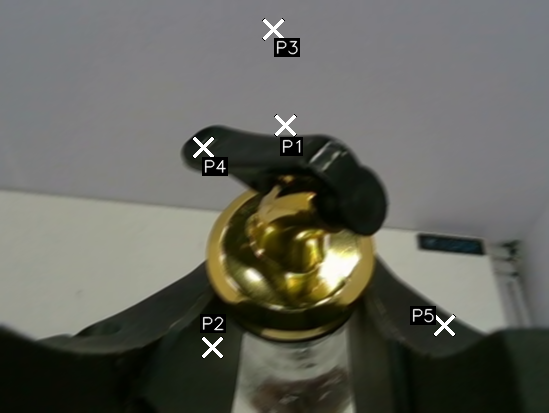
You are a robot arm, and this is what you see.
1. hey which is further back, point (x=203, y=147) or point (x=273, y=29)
point (x=273, y=29)
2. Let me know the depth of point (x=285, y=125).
~63.2 centimeters
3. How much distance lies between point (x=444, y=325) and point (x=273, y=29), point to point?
~50.9 centimeters
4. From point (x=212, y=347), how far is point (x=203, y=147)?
~4.0 centimeters
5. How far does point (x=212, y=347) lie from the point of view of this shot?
~9.7 centimeters
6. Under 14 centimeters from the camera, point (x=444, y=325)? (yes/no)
yes
